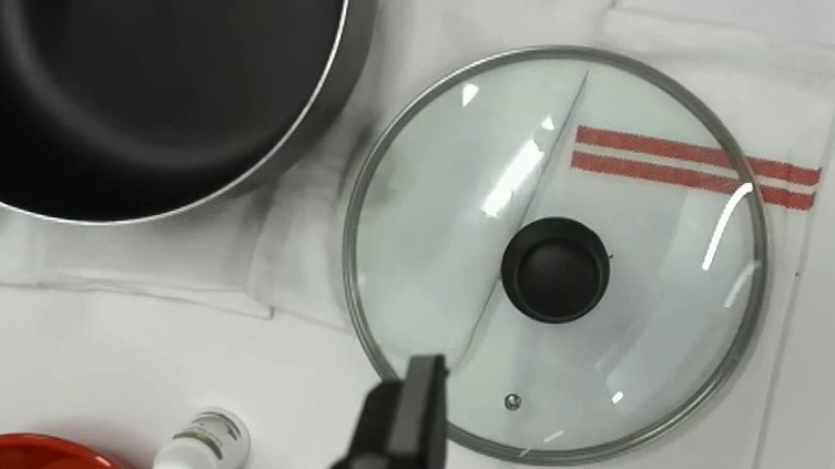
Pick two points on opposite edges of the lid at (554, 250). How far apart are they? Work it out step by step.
Real size ≈ 24.9 cm
Edge pixels: (404, 111), (710, 394)
Size in pixels = √((710 − 404)² + (394 − 111)²) = 417 px
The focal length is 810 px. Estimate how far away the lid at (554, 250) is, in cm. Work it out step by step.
Distance = focal length × real size ÷ size in pixels = 810 × 24.9 ÷ 417 = 48.4 cm
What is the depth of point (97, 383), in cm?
51.0
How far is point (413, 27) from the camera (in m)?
0.462
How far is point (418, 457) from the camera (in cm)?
12.1
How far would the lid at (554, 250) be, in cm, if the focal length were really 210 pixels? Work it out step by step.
Distance = focal length × real size ÷ size in pixels = 210 × 24.9 ÷ 417 = 12.5 cm
